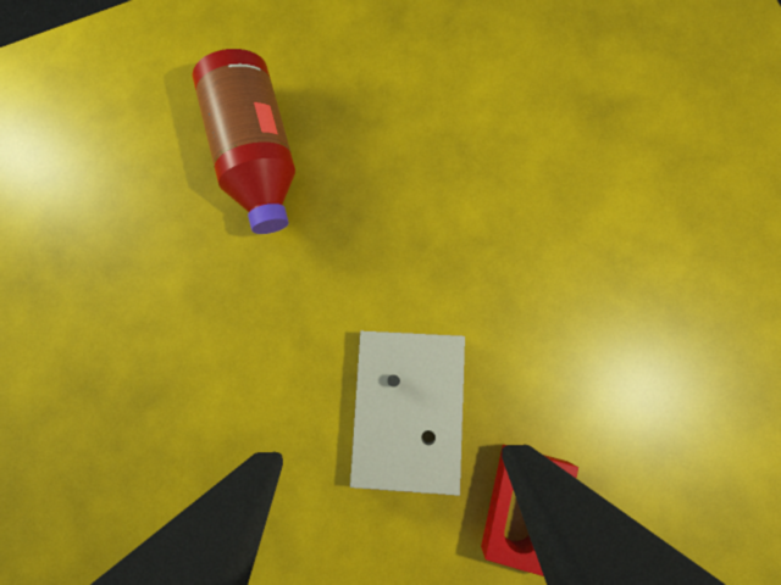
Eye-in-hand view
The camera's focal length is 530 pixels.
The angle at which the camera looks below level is 79°.
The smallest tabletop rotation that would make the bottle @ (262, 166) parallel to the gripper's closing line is 75°.
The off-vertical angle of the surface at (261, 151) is 63°.
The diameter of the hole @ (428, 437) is 1 centimeter.
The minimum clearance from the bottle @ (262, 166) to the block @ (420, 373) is 11 centimeters.
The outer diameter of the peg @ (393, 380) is 1 centimeter.
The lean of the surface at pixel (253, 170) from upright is 56°.
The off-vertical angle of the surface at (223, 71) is 87°.
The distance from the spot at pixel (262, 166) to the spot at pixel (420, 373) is 20 centimeters.
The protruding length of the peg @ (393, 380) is 1 centimeter.
